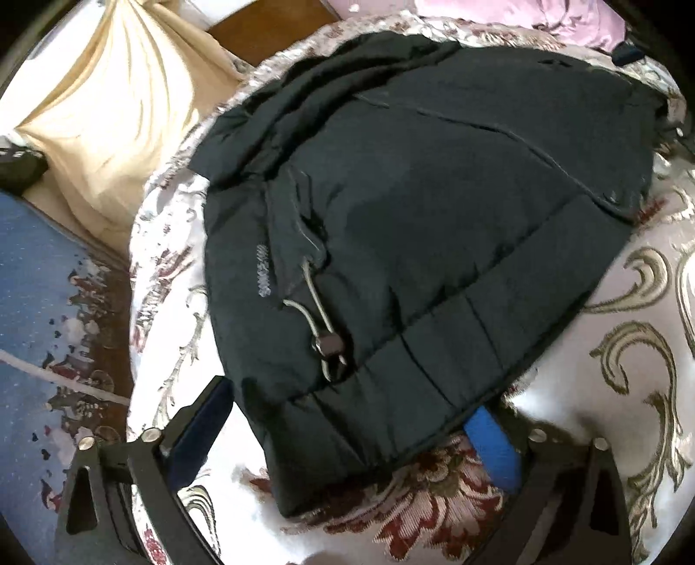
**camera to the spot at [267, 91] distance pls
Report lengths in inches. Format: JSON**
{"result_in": 12.7}

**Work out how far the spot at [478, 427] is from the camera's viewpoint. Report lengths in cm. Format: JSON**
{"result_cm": 7.7}

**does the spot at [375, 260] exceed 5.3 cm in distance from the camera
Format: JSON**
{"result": true}

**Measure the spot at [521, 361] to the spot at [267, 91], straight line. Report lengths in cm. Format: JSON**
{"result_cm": 48.0}

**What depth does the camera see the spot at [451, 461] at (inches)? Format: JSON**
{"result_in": 3.1}

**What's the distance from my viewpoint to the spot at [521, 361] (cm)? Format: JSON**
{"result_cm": 7.8}

